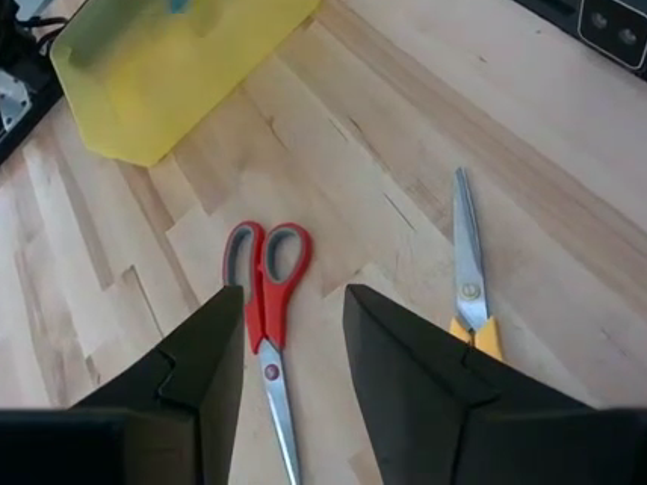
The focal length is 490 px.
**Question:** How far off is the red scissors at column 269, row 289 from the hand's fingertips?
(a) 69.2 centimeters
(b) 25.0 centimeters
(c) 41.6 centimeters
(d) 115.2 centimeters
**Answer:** b

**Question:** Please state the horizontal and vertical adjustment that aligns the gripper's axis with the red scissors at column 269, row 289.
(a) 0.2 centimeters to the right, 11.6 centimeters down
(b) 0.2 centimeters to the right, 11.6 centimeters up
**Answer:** a

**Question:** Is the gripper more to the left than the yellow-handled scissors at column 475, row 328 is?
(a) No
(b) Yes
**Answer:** b

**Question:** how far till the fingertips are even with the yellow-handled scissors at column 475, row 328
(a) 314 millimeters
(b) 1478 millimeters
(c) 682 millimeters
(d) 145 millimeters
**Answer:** d

